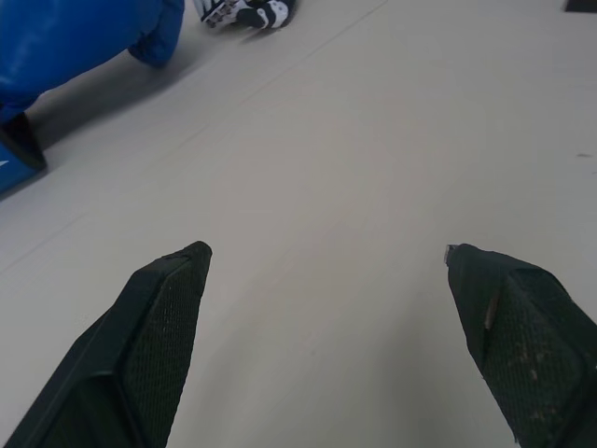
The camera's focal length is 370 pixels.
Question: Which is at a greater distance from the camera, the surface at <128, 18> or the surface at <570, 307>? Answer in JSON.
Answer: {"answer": "surface at <128, 18>"}

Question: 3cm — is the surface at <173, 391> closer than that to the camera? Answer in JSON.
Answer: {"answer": false}

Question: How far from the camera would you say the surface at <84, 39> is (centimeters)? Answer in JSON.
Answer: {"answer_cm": 25.9}

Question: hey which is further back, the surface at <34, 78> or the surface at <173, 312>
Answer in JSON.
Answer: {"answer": "surface at <34, 78>"}

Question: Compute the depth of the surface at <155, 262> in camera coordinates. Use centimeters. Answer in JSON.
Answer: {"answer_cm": 8.1}

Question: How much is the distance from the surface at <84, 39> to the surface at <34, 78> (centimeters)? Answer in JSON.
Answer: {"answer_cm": 4.5}

